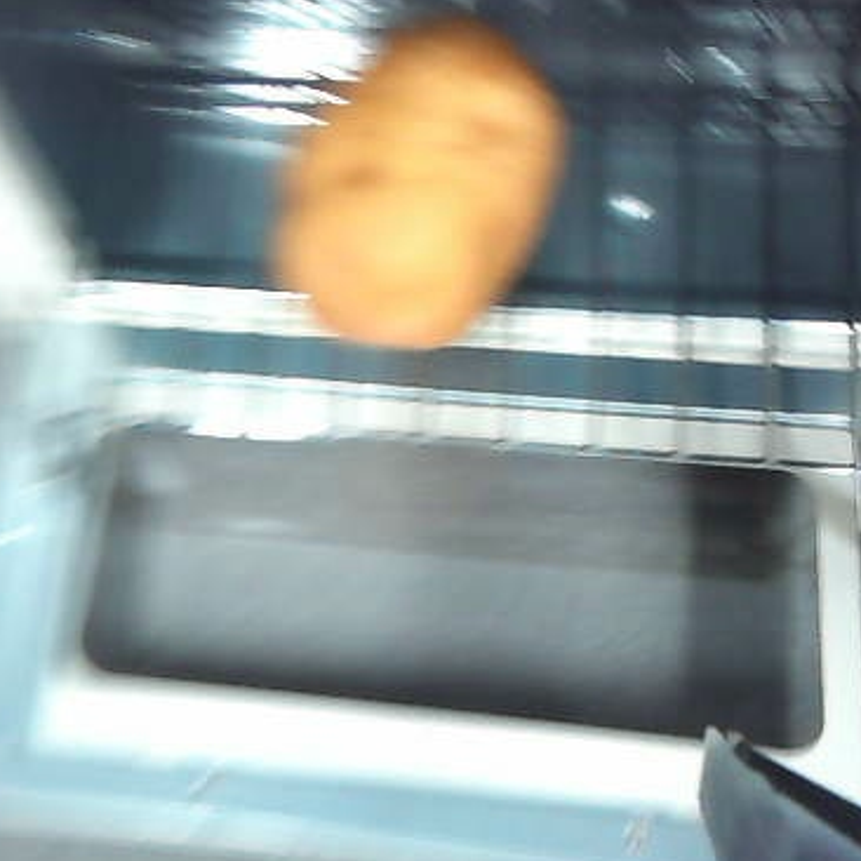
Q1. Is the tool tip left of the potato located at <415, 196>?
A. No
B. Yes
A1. B

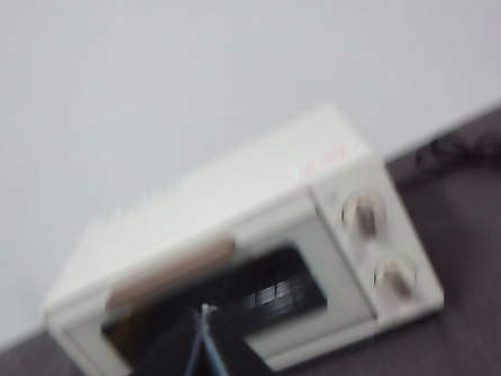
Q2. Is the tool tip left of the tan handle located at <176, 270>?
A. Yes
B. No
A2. B

